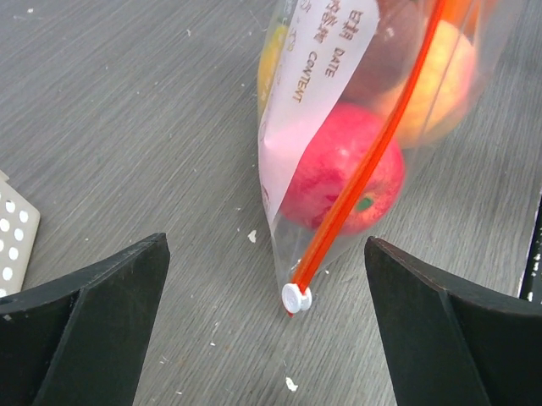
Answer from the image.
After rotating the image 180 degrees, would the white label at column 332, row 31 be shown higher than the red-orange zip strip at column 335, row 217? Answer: No
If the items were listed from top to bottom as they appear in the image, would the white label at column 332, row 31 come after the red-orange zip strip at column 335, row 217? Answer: No
